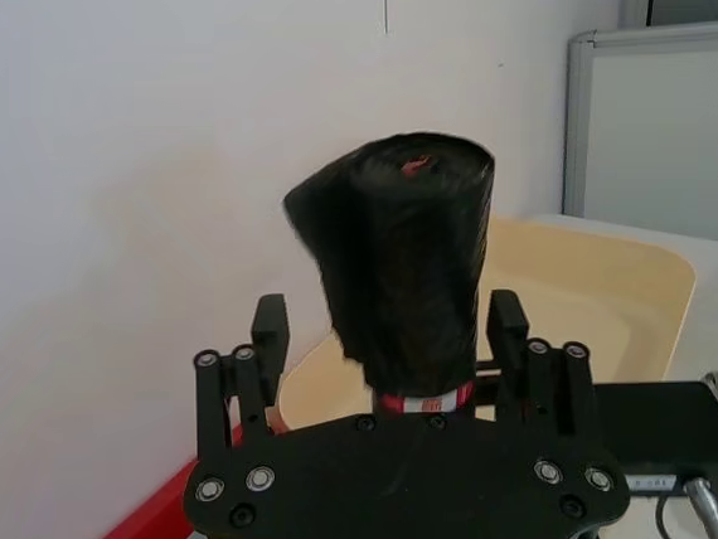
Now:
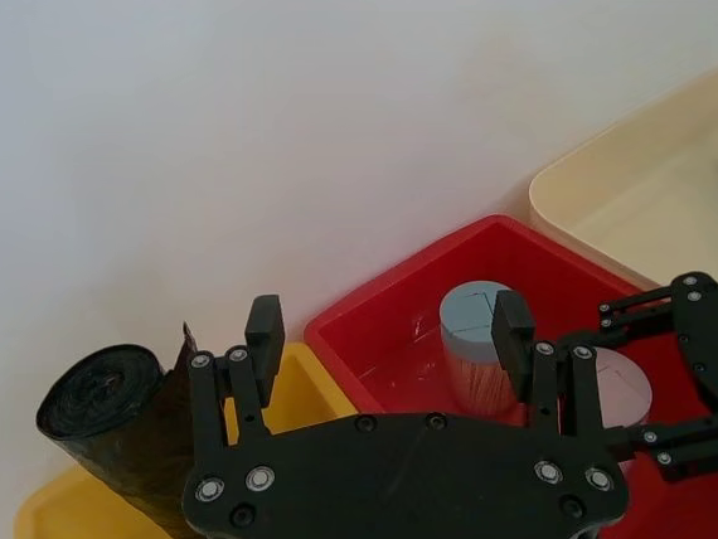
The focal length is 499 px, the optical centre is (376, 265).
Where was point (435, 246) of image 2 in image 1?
[190, 466]
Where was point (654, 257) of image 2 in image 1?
hidden
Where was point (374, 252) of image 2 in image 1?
[114, 496]
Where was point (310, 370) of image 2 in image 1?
out of view
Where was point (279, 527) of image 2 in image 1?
on the gripper
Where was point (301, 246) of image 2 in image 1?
[4, 527]
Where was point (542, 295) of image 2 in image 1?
hidden
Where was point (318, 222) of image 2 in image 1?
[25, 493]
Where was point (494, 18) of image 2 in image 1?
[207, 248]
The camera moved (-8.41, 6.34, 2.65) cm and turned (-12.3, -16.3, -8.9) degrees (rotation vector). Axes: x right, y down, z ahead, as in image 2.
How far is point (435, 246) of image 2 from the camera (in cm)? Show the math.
Match in image 1: (190, 466)
Lens distortion: small
With the camera's turn undone = (190, 466) rotated by (12.3, 16.3, 8.9) degrees = (328, 324)
Shift in x = 328 - 435 = -107 px
Pixels from centre = 328 - 376 = -48 px
Depth = (focal length · move right - pixels from centre · move ahead) / shift = (499 · (-8.41) - (-48) · 2.65) / (-107) = (-4196.59 - (-127.2)) / (-107) = -4069.39 / (-107) = 38.0 cm
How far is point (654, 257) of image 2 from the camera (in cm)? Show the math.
Match in image 1: hidden, so can't triangulate
Depth ≈ 41.5 cm
